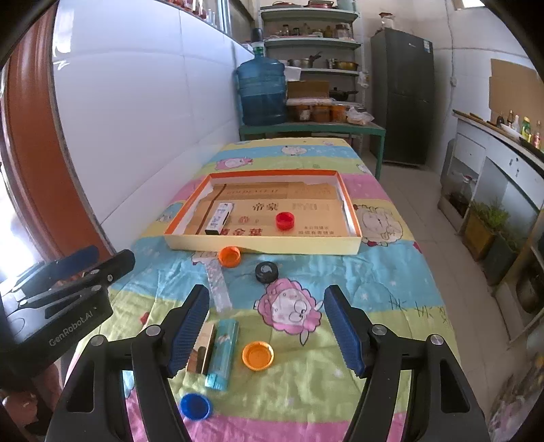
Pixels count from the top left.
**Which object lies further away from the lens, the point at [296, 60] or the point at [153, 284]?**
point at [296, 60]

**distance the point at [343, 89] and the point at [296, 60]
I need it in cm.**
62.9

**Length of the straight line joining the point at [200, 95] and the point at [299, 174] (cm)?**
47.1

**Can you measure the point at [153, 284] to the point at [370, 259] (cm)?**
31.7

